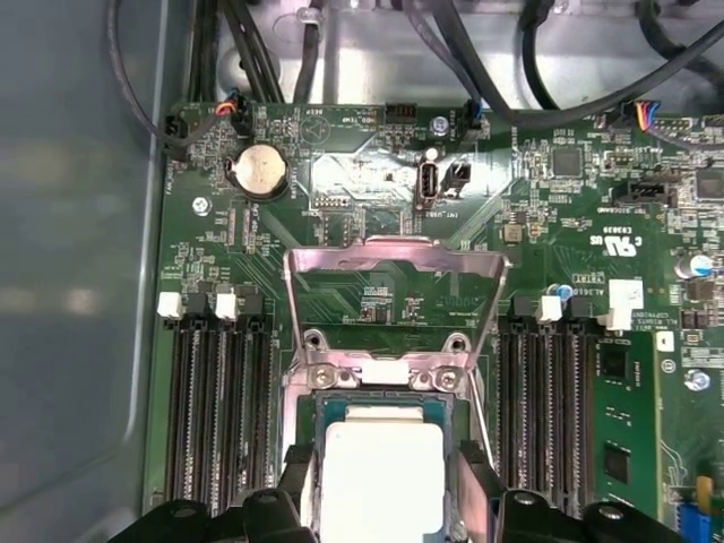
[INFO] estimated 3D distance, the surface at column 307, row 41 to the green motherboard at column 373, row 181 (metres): 0.078
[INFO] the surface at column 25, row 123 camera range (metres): 0.108
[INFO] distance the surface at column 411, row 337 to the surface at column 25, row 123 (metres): 0.135
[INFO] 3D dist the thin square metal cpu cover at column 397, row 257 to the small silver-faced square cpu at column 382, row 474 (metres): 0.080
